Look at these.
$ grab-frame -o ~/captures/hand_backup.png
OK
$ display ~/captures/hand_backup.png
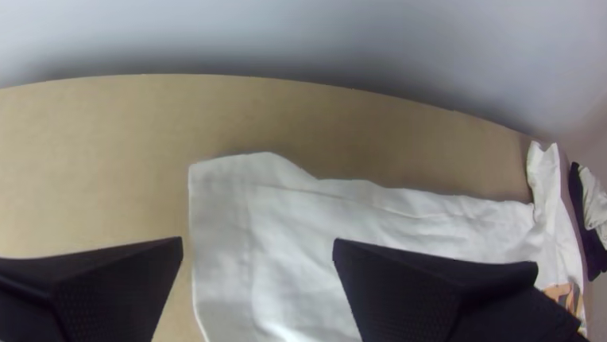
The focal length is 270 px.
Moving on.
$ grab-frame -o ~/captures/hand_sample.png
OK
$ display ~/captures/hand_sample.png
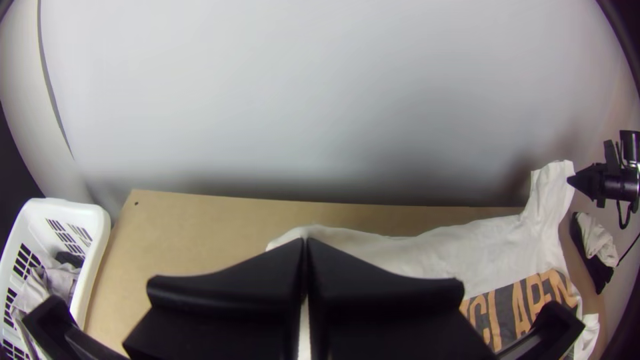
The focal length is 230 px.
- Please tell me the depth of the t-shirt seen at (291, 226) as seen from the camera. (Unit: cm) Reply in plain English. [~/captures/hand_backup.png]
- Seen from the camera, the t-shirt seen at (291, 226) lies at a depth of 15.2 centimetres.
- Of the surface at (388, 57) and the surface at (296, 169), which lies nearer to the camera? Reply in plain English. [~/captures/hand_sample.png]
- The nearer to the camera, of the surface at (388, 57) and the surface at (296, 169), is the surface at (388, 57).
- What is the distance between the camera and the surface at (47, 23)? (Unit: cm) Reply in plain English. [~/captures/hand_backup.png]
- The surface at (47, 23) lies at roughly 16.6 centimetres from the camera.
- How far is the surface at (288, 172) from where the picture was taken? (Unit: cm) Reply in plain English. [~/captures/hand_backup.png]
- The surface at (288, 172) is at a depth of 16.9 centimetres.
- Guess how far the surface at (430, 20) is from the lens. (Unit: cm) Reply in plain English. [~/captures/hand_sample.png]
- Seen from the camera, the surface at (430, 20) lies at a depth of 22.1 centimetres.
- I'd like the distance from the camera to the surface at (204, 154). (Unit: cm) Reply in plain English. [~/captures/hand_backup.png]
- The surface at (204, 154) sits 15.6 centimetres from the camera.
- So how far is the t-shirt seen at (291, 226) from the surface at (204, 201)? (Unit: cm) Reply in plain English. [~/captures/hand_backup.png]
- In the real scene, the t-shirt seen at (291, 226) and the surface at (204, 201) are separated by 5.1 centimetres, point to point.
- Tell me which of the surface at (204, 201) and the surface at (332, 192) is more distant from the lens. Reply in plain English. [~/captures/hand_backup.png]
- As for the surface at (204, 201) and the surface at (332, 192), the farther away is the surface at (332, 192).
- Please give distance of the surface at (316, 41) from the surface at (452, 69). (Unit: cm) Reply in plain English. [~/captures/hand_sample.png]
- The surface at (316, 41) and the surface at (452, 69) sit about 21.4 centimetres from each other.
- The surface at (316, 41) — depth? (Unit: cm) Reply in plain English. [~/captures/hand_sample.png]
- The z-distance from the camera to the surface at (316, 41) is 25.8 centimetres.
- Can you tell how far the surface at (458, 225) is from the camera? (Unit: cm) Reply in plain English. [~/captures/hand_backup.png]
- Along the camera's viewing axis, the surface at (458, 225) is 19.1 centimetres out.
